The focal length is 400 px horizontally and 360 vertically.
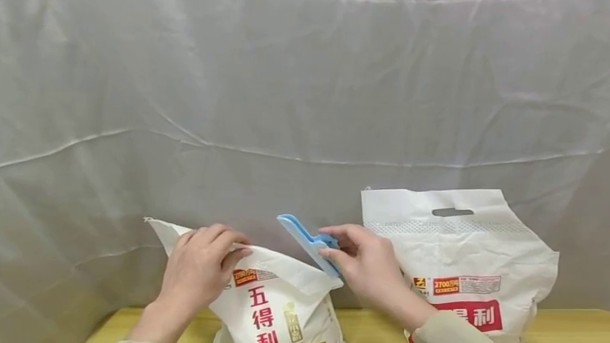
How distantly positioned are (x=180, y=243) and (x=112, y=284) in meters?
0.313

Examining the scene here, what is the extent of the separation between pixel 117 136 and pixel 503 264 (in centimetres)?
58.8

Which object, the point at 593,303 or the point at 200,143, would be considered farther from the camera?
the point at 593,303

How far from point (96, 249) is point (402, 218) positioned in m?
0.516

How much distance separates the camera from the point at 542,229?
630 millimetres

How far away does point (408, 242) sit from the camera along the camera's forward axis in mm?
573

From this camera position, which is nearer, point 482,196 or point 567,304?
point 482,196

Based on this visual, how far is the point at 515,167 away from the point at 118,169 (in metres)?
0.597

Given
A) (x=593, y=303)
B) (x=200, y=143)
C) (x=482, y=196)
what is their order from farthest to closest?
(x=593, y=303), (x=200, y=143), (x=482, y=196)

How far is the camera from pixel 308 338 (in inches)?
22.72

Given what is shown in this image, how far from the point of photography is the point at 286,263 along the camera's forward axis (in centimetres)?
57.3

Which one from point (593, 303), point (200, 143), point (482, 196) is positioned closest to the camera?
point (482, 196)

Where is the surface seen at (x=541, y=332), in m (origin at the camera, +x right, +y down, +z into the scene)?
(0.437, 0.327, 0.661)

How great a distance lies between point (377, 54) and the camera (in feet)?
1.657

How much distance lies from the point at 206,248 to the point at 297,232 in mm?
116

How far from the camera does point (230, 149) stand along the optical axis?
23.29 inches

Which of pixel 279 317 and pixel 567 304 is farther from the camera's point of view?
pixel 567 304

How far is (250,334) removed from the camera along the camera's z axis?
1.854 feet

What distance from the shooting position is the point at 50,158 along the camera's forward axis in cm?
59.7

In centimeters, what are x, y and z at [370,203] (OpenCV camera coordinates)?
(10.2, 5.5, 61.0)

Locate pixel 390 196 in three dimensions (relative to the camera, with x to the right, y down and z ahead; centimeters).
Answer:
(12.9, 4.1, 59.1)

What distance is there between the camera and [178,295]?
18.51 inches

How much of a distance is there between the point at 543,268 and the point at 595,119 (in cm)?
23.3
